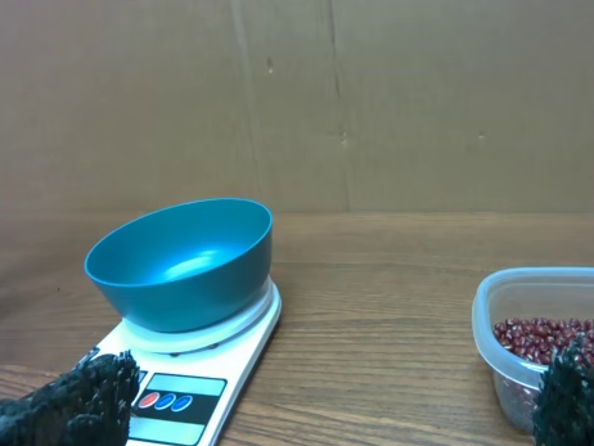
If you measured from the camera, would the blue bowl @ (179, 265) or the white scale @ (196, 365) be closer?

white scale

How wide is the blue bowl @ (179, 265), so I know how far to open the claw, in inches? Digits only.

5

